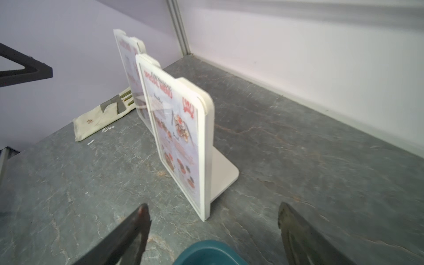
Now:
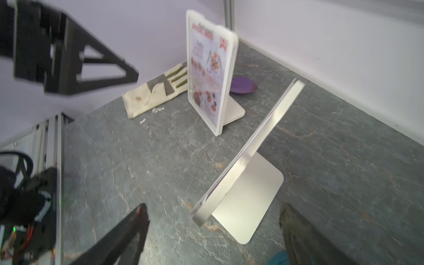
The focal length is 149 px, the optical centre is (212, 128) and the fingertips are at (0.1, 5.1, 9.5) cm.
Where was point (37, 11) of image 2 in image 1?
out of view
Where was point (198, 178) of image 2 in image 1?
[138, 189]
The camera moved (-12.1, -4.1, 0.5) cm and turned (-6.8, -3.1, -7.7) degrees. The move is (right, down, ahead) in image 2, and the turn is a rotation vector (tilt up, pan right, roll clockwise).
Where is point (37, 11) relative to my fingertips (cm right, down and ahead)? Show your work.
Same point in image 1: out of view, so can't triangulate
Depth by eye ≈ 12.6 cm
Right of the camera ≈ -14.9 cm
Down from the camera ≈ -9.3 cm
Offset = (right, down, depth) − fingertips = (-14.9, -9.3, 12.6) − (0.1, 5.1, 9.5) = (-15.0, -14.4, 3.1) cm
Between the fingers? no
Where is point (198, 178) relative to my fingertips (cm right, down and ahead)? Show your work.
Same point in image 1: (138, 189)
Lens distortion: small
With the camera's turn undone = (138, 189) rotated by (6.8, 3.1, 7.7) degrees = (144, 159)
Disparity in x = 144 − 198 = -54 px
Pixels from centre = 144 − 212 = -68 px
Depth = (focal length × move right − pixels from centre × move ahead) ÷ disparity = (149 × (-12.1) − (-68) × 0.5) ÷ (-54) = (-1802.9 − (-34)) ÷ (-54) = -1768.9 ÷ (-54) = 32.8 cm
Right of the camera ≈ -3.3 cm
Down from the camera ≈ 10.1 cm
Offset = (right, down, depth) − fingertips = (-3.3, 10.1, 32.8) − (0.1, 5.1, 9.5) = (-3.4, 5.0, 23.3) cm
Between the fingers? no
